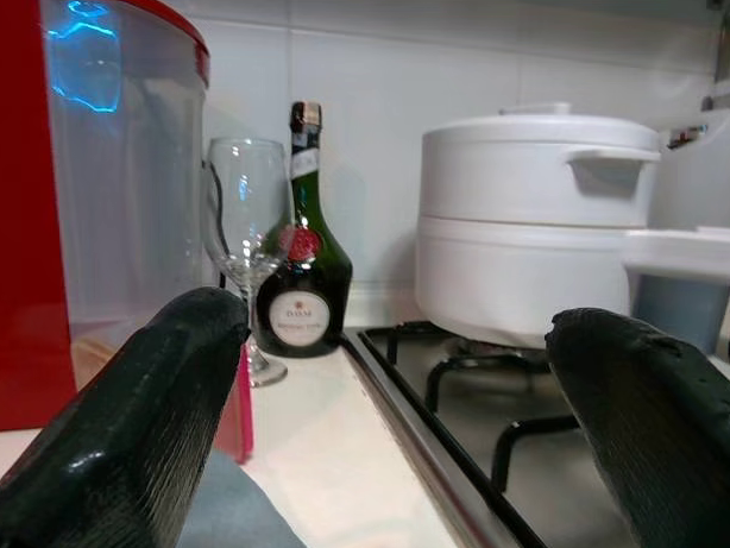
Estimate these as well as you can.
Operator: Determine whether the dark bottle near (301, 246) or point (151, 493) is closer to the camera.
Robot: Point (151, 493)
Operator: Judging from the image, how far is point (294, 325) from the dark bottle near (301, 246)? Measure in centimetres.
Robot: 7.6 cm
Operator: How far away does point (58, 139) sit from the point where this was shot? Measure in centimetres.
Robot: 28.5 cm
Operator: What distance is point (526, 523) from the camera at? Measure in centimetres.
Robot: 22.4 cm
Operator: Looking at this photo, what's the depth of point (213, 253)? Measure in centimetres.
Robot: 40.1 cm
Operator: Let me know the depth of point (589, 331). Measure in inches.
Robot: 3.4 in
